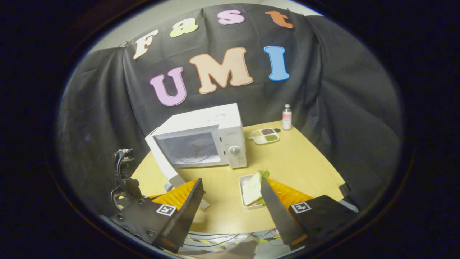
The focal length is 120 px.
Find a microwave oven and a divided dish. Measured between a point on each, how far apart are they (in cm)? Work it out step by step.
Microwave oven: at (201, 138), depth ≈ 75.2 cm
Divided dish: at (265, 135), depth ≈ 73.3 cm
Offset in the image plane ≈ 42.2 cm
Depth offset = 75.2 − 73.3 = 1.9 cm
Straight-line distance = √(offset in the image plane² + depth offset²) = √(42.2² + 1.9²) = 42.2 cm
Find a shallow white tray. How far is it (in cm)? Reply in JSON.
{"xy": [242, 196], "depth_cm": 36.4}
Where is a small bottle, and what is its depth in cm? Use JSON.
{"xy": [286, 117], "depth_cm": 70.7}
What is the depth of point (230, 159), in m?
0.491
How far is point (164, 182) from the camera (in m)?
0.488
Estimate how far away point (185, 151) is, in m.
0.650
